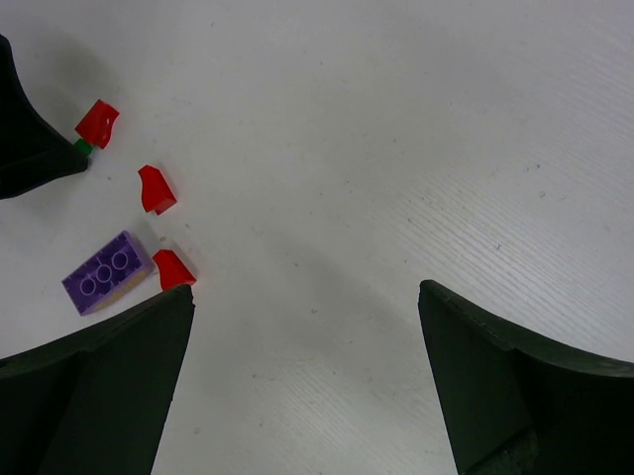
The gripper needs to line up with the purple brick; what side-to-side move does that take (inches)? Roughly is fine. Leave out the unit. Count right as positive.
-5
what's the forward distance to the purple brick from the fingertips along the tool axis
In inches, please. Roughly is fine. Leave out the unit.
3
